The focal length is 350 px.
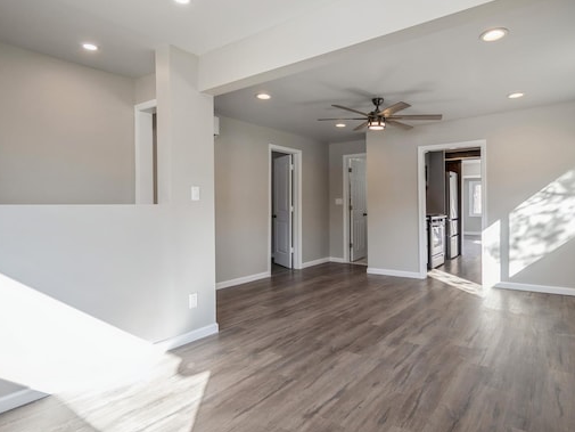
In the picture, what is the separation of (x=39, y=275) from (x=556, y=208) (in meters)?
5.35

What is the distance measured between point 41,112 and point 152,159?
102 cm

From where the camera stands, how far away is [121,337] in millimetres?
2704

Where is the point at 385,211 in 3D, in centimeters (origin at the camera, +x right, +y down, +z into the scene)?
(163, -8, 567)

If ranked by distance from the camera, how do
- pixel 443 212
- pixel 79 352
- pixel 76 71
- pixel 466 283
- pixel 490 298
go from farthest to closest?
pixel 443 212 > pixel 466 283 > pixel 490 298 > pixel 76 71 > pixel 79 352

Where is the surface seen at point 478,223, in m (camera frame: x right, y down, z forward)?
(6.38, 0.27, 11.19)

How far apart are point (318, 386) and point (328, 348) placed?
0.61 m

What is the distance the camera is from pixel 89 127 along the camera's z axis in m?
3.54

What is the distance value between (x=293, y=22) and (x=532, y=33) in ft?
5.84

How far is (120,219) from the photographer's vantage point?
8.85ft

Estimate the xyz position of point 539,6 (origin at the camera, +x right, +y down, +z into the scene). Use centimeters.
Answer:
(162, -135, 210)

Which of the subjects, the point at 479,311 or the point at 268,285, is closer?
the point at 479,311

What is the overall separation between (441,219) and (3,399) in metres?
6.31

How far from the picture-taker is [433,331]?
320 cm

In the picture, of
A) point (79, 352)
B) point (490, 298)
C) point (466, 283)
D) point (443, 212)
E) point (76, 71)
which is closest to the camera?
point (79, 352)

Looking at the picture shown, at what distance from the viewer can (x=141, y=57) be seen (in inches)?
128

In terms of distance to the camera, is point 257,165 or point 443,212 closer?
point 257,165

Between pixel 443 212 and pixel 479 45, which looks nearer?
pixel 479 45

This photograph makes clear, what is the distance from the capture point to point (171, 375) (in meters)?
2.54

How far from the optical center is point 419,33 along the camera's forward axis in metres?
2.00

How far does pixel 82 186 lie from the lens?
3.51m

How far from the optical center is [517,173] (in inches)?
177

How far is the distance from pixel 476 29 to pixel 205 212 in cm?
261
